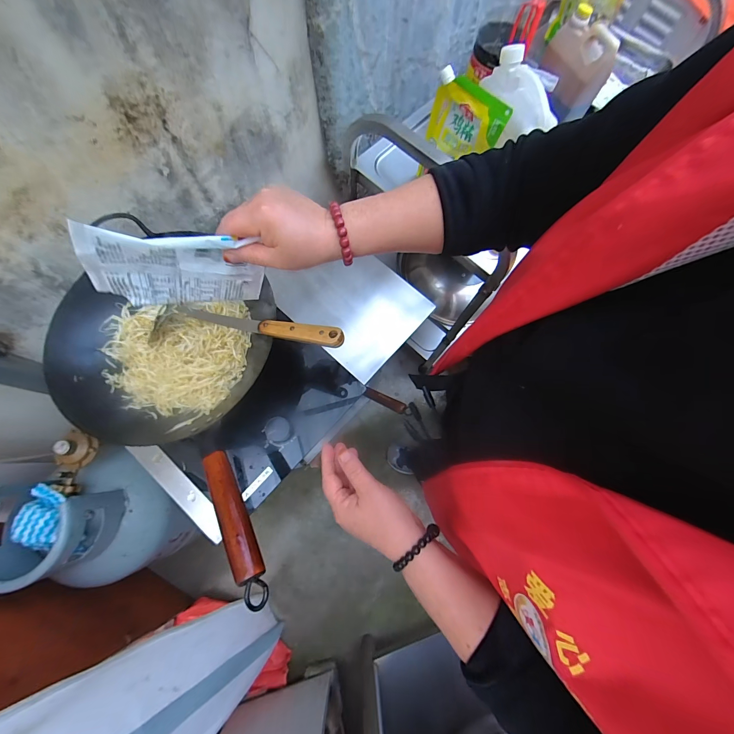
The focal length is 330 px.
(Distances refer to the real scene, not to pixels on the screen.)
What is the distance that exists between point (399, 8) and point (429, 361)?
2.966 ft

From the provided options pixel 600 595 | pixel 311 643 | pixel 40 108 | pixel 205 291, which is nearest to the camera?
pixel 600 595

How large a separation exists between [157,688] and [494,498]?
73.9cm

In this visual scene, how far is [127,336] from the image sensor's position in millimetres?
540

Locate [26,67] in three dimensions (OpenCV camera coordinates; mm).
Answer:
(-401, -353, 386)

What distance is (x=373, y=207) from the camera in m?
0.33

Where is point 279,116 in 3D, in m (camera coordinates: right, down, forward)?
(-0.175, -0.504, 0.658)

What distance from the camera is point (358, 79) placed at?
706mm

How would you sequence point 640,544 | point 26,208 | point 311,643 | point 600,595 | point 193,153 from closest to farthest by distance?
point 640,544 → point 600,595 → point 26,208 → point 193,153 → point 311,643

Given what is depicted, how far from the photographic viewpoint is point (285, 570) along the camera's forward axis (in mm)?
1150

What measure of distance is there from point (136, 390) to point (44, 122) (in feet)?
1.22

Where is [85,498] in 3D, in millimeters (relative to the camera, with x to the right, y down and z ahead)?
(-545, 254, 633)

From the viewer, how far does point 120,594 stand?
863mm

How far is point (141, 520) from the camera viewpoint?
2.391 ft

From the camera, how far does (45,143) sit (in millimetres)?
443

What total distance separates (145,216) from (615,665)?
80.5 centimetres

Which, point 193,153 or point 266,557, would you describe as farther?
point 266,557

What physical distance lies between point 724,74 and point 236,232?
33.4 centimetres

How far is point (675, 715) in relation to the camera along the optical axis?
0.14 metres

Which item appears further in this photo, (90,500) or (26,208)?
(90,500)

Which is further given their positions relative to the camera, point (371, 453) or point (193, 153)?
point (371, 453)

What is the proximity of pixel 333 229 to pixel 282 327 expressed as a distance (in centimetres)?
17.0

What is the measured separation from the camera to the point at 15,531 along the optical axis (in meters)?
0.59
